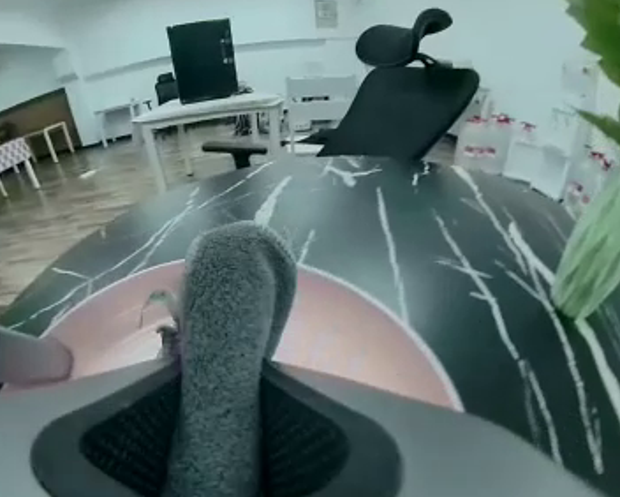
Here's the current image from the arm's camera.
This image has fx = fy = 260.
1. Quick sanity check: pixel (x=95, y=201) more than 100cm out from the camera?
Yes.
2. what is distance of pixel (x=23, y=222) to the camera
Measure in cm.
164.9cm.
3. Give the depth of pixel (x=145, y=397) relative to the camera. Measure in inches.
2.5in.
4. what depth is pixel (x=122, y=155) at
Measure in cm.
330.2cm.
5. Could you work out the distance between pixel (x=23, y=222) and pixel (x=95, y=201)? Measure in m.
0.850m.
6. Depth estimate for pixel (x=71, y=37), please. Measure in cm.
253.0cm.
